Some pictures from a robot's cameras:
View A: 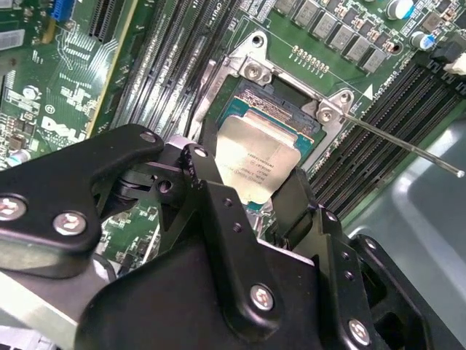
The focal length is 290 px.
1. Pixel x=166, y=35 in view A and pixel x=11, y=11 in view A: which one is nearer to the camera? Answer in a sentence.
From the camera's viewpoint, the closer of pixel x=166, y=35 in view A and pixel x=11, y=11 in view A is pixel x=11, y=11 in view A.
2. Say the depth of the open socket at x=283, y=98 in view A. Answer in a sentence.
The camera depth at the open socket at x=283, y=98 in view A is 15.6 centimeters.
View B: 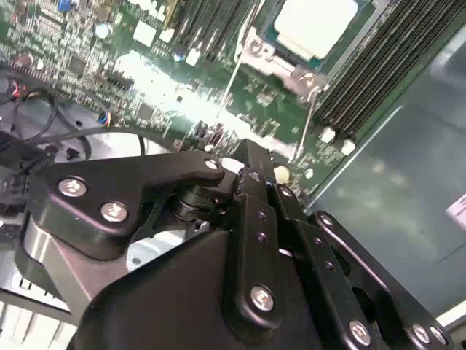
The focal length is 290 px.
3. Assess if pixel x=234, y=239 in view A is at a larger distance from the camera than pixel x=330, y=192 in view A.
No.
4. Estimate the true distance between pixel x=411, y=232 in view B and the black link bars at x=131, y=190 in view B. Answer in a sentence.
Taking depth into account, pixel x=411, y=232 in view B and the black link bars at x=131, y=190 in view B are 28.0 centimeters apart.
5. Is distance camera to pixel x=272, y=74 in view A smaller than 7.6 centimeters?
No.
